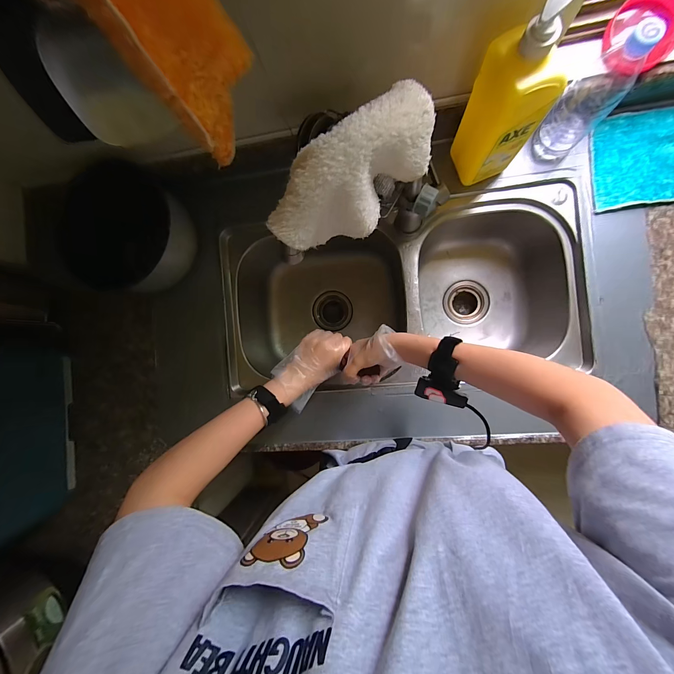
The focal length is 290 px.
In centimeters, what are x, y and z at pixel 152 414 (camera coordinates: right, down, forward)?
(-42.4, 17.9, 66.6)

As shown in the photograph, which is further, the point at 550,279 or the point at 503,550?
the point at 550,279

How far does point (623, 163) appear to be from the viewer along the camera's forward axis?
0.51 meters

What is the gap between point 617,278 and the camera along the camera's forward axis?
1.698 ft

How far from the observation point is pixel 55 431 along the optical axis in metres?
0.67

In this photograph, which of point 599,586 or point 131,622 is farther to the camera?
point 131,622

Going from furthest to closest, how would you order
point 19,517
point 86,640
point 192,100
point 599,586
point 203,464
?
point 19,517
point 203,464
point 192,100
point 86,640
point 599,586

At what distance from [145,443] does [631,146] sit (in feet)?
3.72

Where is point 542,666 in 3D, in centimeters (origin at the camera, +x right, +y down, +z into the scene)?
(9.9, 15.8, 13.9)

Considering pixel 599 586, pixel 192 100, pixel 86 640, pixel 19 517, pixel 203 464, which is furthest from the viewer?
pixel 19 517

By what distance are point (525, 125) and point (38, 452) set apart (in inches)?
43.39

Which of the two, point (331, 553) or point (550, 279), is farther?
point (550, 279)

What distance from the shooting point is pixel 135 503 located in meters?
0.31

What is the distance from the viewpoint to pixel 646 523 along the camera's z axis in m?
0.18

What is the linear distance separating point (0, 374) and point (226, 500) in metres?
0.80

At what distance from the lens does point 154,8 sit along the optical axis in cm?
19.4

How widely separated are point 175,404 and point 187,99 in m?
0.61

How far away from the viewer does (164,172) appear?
54.6 centimetres

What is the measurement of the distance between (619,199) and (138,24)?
27.83 inches

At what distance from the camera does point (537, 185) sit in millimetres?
557

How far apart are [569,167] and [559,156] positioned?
2.6cm

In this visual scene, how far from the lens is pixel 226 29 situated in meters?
0.24

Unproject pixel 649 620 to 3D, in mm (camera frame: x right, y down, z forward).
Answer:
(159, 144, 148)
